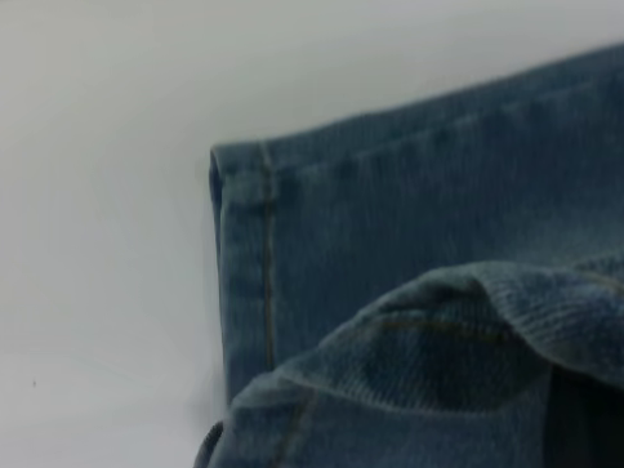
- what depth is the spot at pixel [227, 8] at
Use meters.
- 0.310 meters.
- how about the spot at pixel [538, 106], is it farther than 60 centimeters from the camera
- No.
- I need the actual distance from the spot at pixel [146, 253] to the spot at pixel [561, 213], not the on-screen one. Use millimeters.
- 148 millimeters.
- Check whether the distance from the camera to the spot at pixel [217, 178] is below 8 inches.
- No.
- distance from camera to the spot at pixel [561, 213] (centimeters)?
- 27.9 centimeters.
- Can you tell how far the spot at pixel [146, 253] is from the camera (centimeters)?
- 28.1 centimeters.
